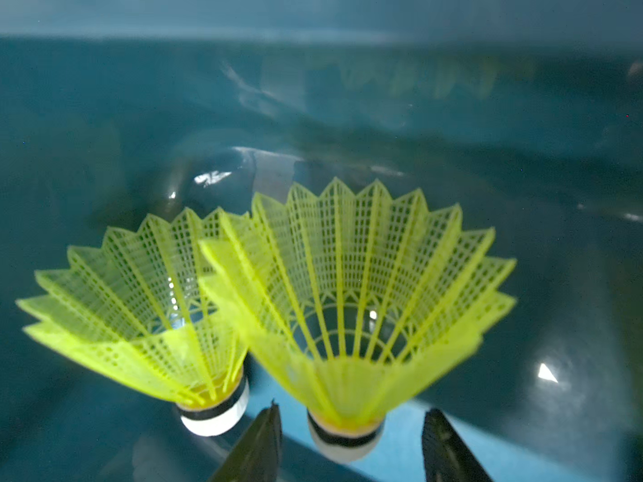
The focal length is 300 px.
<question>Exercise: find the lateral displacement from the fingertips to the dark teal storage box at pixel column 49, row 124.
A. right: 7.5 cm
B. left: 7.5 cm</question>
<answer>B. left: 7.5 cm</answer>
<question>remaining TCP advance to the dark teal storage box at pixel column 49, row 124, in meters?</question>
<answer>0.019 m</answer>
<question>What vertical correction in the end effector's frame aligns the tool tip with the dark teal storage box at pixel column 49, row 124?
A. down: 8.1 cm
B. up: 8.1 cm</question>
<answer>B. up: 8.1 cm</answer>
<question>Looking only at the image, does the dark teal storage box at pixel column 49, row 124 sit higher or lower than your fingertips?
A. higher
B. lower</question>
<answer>A. higher</answer>
